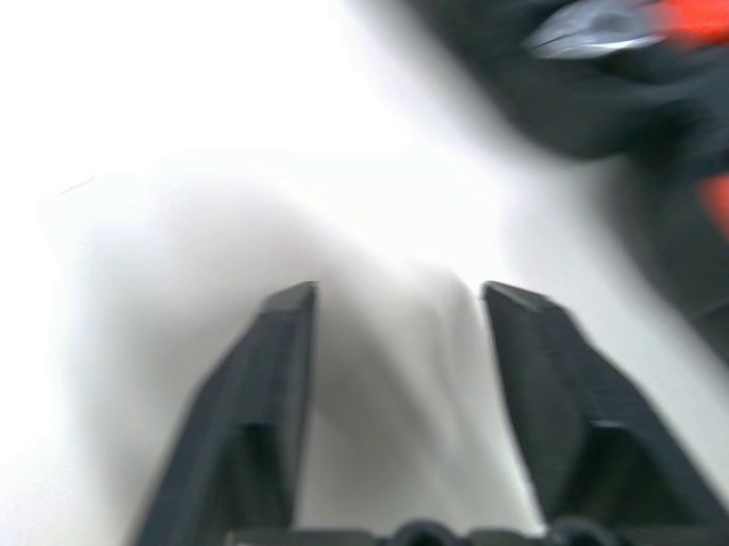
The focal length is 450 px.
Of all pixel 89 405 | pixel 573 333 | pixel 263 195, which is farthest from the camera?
pixel 263 195

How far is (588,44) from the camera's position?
0.359 feet

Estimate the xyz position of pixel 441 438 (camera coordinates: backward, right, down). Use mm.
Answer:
(-101, 17, 37)

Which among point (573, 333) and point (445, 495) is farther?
point (445, 495)

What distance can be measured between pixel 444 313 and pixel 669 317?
0.062 m

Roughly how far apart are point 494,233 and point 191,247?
0.079 metres

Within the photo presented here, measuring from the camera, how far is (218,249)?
11.2 centimetres

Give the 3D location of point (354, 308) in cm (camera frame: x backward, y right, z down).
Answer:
(-11.0, -0.3, 0.8)

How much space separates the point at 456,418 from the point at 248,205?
0.074 metres

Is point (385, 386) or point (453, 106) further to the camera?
point (453, 106)

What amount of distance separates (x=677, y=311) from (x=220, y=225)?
0.403ft

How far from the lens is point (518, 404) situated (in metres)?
0.081

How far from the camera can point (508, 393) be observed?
86 mm

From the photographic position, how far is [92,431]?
0.093 meters

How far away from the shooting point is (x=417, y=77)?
0.453 feet

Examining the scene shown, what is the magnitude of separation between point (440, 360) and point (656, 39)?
0.319 feet

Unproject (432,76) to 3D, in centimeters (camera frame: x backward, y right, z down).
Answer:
(-13.9, 2.0, -6.2)

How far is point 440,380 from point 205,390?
0.190ft

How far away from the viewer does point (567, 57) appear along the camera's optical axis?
112 millimetres

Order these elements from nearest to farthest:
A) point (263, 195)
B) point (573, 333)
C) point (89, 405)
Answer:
point (573, 333) → point (89, 405) → point (263, 195)

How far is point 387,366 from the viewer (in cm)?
10.6

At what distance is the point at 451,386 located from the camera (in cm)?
10.6

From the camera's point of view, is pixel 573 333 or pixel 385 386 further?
pixel 385 386
